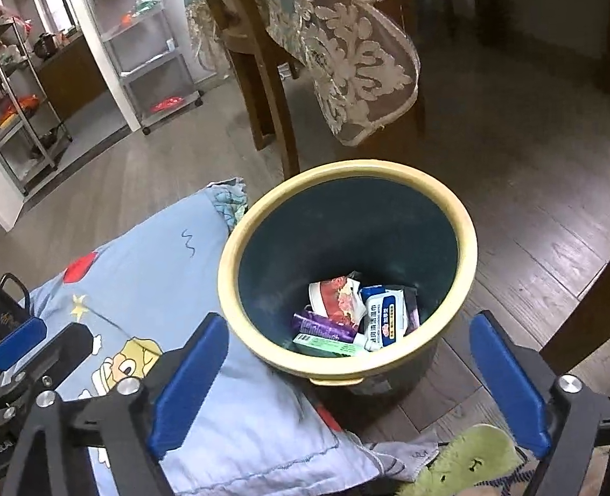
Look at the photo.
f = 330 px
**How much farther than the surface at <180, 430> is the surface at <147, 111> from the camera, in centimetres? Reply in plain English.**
The range offset of the surface at <147, 111> beyond the surface at <180, 430> is 139.9cm.

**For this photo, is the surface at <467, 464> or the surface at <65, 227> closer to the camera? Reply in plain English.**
Comparing how far the surface at <467, 464> and the surface at <65, 227> are from the camera, the nearer is the surface at <467, 464>.

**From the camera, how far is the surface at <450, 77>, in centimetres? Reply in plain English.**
From where the picture was taken, the surface at <450, 77> is about 101.8cm away.

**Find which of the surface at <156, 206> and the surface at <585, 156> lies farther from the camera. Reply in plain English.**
When the surface at <156, 206> and the surface at <585, 156> are compared by camera distance, the farther is the surface at <156, 206>.

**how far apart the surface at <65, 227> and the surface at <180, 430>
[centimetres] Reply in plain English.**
The actual distance between the surface at <65, 227> and the surface at <180, 430> is close to 147.1cm.

